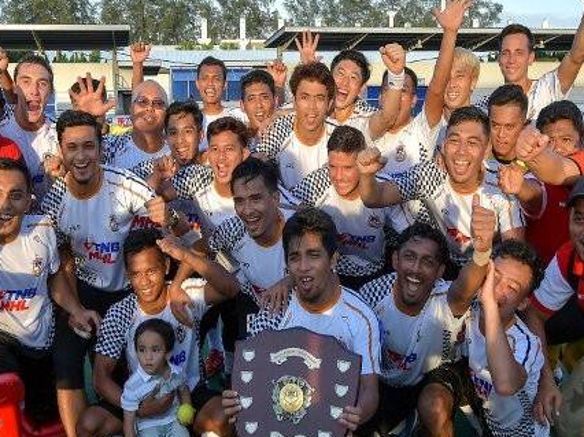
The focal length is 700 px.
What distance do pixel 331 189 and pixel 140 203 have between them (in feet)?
4.38

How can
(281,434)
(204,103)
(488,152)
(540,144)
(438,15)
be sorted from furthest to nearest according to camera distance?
(204,103), (438,15), (488,152), (540,144), (281,434)

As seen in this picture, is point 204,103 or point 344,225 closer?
point 344,225

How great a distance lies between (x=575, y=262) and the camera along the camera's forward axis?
3.81 m

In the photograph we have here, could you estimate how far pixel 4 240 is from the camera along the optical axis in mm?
4543

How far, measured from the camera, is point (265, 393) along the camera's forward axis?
3355 millimetres

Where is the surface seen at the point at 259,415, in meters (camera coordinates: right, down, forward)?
(-0.15, 0.95, 3.33)

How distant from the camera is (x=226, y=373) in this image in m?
5.33

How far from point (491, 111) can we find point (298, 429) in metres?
2.78

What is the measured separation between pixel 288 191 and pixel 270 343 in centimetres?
203

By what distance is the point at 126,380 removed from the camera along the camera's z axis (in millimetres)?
4396

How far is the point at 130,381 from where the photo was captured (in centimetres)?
408

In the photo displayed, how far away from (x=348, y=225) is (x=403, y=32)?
95.6 ft

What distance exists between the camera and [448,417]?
12.8 feet

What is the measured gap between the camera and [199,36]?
248 feet

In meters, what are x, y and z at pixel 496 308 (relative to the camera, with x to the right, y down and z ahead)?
(1.01, 0.45, 3.42)

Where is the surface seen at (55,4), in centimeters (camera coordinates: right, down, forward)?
(-2343, -2109, 7247)

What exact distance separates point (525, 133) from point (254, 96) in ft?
9.63

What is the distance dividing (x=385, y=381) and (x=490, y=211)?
147 centimetres

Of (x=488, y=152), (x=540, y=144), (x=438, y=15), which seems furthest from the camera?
(x=438, y=15)

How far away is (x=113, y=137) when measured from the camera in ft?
24.0

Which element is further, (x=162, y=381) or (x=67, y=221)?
(x=67, y=221)
